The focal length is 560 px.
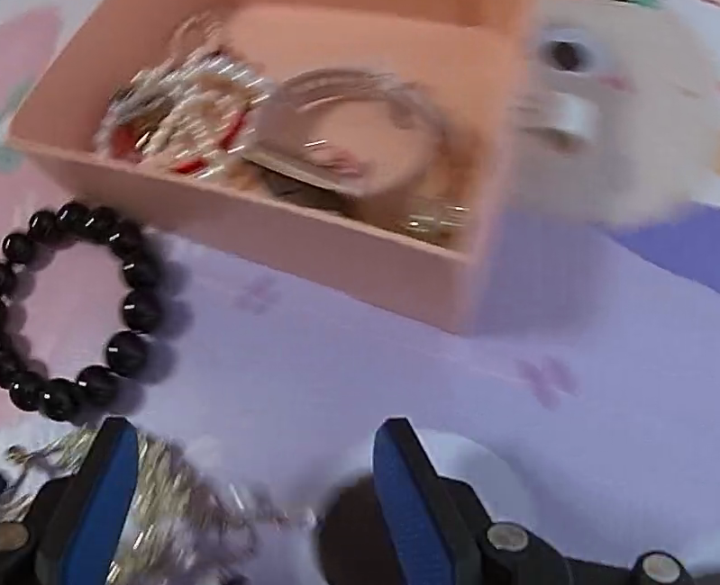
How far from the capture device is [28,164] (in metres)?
0.23

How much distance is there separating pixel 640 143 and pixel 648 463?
11.0 cm

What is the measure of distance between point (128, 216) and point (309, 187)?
0.245 ft

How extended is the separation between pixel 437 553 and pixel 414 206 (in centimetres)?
11.5

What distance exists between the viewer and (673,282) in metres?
0.16

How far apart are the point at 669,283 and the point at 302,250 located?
0.12 meters

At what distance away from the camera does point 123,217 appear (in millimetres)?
195

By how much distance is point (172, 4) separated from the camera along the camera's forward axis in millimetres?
224

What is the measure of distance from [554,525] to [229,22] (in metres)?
0.25

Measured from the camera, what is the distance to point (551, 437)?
0.481 feet

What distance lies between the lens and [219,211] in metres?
0.15

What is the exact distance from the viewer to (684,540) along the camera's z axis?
0.417 ft

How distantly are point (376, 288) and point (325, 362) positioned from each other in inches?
1.14

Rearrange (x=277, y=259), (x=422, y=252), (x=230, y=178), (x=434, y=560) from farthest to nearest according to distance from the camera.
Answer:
(x=230, y=178)
(x=277, y=259)
(x=422, y=252)
(x=434, y=560)

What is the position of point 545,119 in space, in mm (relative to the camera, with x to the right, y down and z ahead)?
(56, -50, 152)

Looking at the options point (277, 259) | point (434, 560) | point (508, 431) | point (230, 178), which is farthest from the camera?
point (230, 178)

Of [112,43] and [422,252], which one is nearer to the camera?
[422,252]

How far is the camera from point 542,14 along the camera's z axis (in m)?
0.21

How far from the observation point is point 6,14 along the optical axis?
1.005 feet

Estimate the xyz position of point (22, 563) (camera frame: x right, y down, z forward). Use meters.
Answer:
(-0.048, 0.042, 0.064)

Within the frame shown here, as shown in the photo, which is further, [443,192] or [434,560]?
[443,192]

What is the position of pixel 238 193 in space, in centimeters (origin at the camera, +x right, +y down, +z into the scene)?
(-3.1, -2.5, 13.8)

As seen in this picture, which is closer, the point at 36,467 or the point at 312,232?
the point at 312,232
